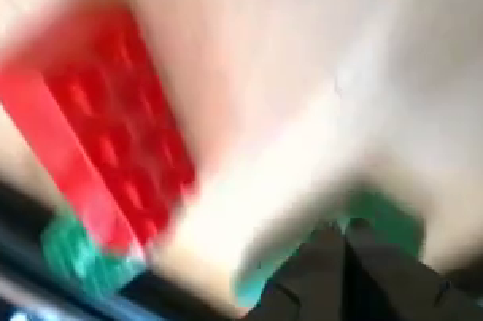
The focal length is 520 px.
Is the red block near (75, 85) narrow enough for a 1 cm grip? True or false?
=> False
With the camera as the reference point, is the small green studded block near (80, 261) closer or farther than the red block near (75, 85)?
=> farther
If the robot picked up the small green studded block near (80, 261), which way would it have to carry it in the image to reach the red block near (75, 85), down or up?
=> up
